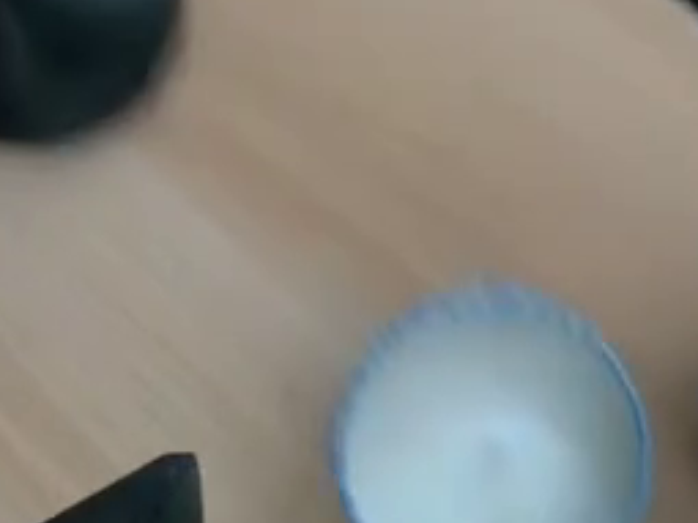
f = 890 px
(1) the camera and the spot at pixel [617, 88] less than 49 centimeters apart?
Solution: yes
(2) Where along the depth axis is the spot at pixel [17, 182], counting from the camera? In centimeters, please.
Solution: 21.4 centimeters
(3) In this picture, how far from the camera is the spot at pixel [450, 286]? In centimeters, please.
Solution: 20.3 centimeters
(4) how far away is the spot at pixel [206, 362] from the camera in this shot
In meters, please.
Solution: 0.205 meters
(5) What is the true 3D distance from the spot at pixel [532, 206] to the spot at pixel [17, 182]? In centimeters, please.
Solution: 11.8 centimeters
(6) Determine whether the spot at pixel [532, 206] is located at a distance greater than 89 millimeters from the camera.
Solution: yes
